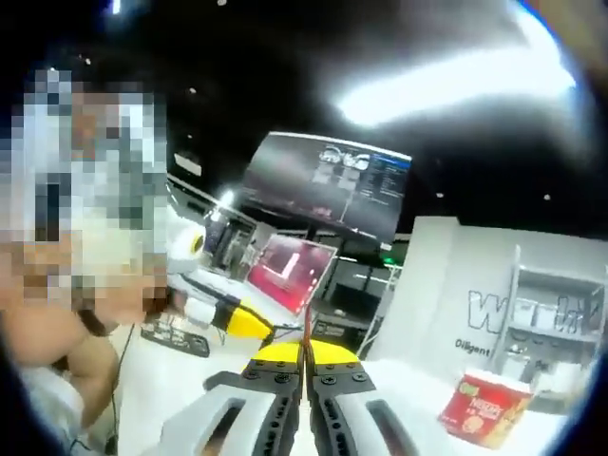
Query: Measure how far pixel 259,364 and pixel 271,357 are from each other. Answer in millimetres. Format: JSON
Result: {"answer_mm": 8}
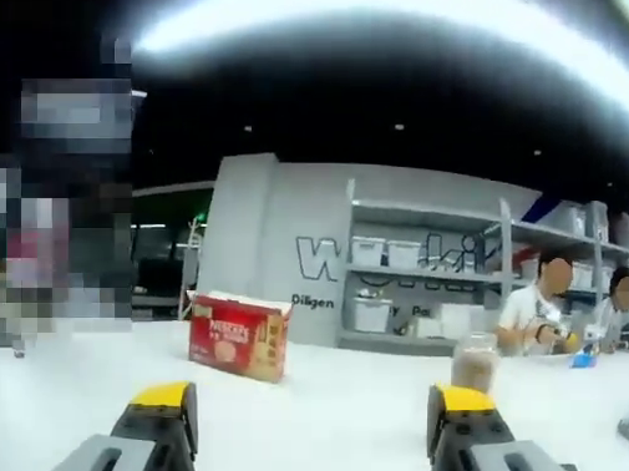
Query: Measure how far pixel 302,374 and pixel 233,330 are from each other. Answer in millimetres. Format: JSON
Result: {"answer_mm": 158}
